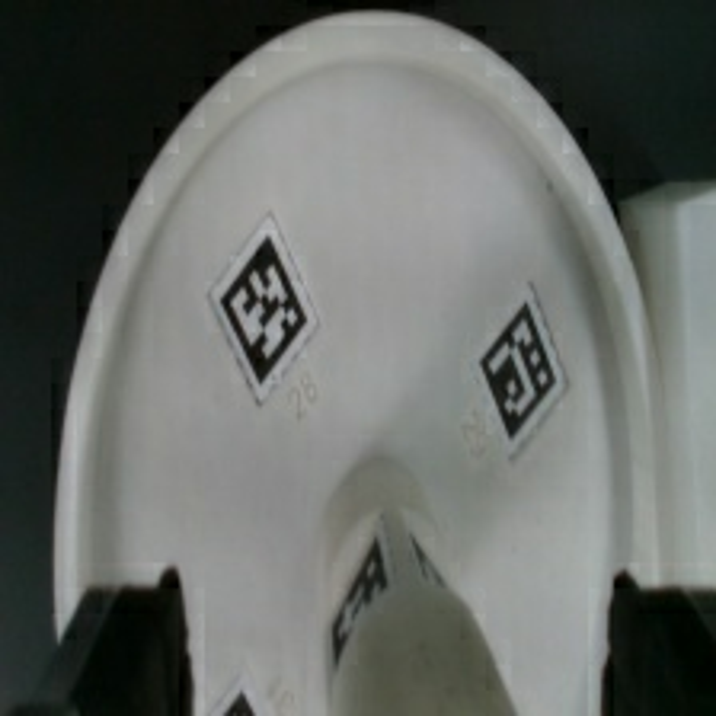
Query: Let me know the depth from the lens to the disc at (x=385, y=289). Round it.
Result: 17 cm.
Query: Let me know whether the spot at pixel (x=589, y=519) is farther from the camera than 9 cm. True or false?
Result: True.
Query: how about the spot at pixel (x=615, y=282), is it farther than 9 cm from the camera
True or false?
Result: True.
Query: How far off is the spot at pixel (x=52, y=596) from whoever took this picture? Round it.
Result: 17 cm.
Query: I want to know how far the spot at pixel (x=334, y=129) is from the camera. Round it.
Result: 16 cm.
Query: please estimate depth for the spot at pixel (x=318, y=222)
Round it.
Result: 16 cm.
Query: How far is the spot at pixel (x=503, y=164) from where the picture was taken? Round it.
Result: 17 cm.
